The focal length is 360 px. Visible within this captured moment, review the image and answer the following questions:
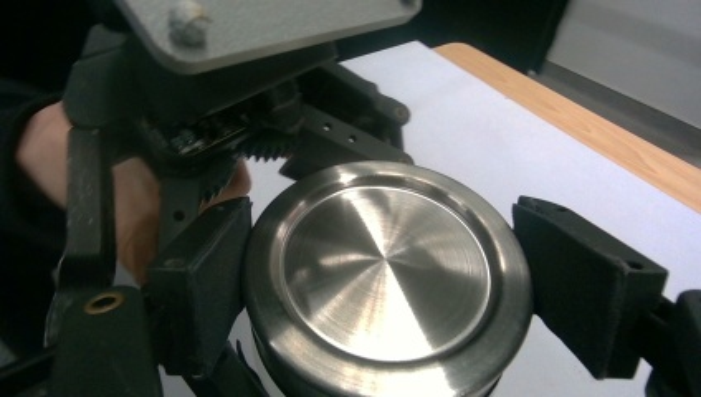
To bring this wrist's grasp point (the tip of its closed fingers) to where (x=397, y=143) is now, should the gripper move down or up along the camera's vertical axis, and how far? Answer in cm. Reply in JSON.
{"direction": "up", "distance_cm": 2.9}

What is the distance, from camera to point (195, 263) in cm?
6.2

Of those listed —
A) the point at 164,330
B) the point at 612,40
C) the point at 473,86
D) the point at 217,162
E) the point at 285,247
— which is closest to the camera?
the point at 164,330

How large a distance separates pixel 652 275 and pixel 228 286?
0.079m

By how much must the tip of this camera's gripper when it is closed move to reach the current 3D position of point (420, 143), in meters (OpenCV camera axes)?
(0.071, -0.069, 0.294)

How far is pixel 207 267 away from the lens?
6.6 cm

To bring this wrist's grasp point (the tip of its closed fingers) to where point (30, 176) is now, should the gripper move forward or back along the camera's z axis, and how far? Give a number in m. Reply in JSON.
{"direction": "forward", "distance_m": 0.040}

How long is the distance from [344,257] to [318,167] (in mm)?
58

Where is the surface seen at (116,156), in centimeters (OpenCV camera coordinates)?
(-6.9, -1.2, 10.5)

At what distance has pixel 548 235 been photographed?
0.080 meters

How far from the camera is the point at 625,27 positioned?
135.2 cm

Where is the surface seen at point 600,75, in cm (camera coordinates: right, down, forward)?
(104.7, -51.2, 148.7)

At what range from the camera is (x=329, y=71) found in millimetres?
126

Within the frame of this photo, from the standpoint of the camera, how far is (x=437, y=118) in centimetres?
43.8

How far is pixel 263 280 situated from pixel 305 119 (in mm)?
61

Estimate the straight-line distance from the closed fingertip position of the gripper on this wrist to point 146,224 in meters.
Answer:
0.076

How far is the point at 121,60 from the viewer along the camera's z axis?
9.3cm

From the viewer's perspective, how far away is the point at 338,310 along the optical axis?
0.074 metres

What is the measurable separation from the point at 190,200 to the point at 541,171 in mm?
368

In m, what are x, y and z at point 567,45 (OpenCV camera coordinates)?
(0.951, -0.665, 1.556)

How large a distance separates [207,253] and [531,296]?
0.228 feet

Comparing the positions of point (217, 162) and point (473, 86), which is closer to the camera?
point (217, 162)

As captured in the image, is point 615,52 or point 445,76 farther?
point 615,52

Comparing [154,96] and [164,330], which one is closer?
[164,330]

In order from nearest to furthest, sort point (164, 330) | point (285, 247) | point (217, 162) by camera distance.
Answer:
point (164, 330) < point (285, 247) < point (217, 162)

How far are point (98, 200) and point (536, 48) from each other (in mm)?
1421

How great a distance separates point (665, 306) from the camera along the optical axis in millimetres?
64
